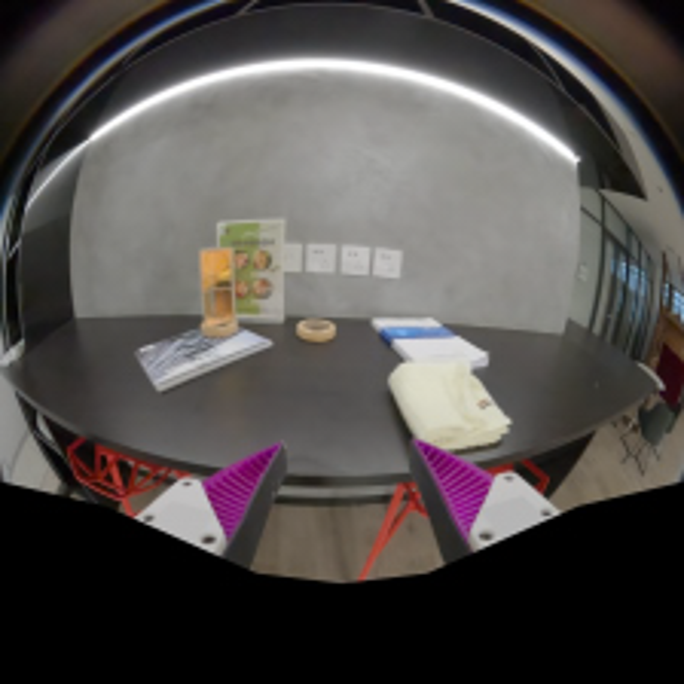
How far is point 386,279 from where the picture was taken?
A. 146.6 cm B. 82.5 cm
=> B
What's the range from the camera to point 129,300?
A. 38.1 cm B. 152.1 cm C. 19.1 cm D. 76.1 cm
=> D
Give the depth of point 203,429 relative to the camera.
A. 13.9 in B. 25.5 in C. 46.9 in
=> A
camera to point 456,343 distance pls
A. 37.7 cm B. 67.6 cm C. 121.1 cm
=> B
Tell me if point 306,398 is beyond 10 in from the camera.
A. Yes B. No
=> A
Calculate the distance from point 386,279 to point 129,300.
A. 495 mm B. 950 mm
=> B
